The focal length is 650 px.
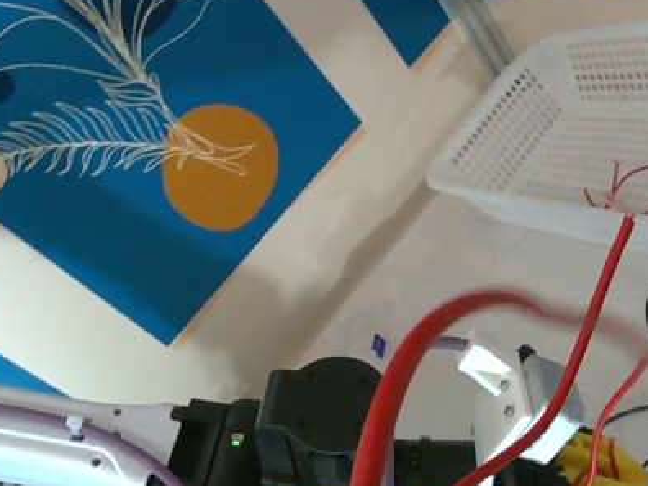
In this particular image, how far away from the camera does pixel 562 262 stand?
69.5 cm

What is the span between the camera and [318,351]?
0.864m

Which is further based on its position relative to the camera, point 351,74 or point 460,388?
point 351,74

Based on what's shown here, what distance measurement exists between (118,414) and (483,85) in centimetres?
81.1

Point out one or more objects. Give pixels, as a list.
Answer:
- red cable (383, 416)

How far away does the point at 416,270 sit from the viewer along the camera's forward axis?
0.844 m

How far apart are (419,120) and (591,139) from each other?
27.0cm

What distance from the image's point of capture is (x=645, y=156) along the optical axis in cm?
70.9

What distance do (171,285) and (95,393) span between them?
0.170 m

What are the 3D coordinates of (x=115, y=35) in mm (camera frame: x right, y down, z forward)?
(-236, -235, 752)

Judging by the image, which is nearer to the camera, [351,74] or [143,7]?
[143,7]

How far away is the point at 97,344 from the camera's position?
0.815m

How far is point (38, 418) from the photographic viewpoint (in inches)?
15.07

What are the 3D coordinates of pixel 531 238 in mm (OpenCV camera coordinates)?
(243, -5, 750)

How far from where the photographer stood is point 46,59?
0.725 meters

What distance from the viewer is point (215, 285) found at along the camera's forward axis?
0.874 m

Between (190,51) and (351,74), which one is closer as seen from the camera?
(190,51)

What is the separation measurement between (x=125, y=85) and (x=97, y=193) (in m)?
0.130
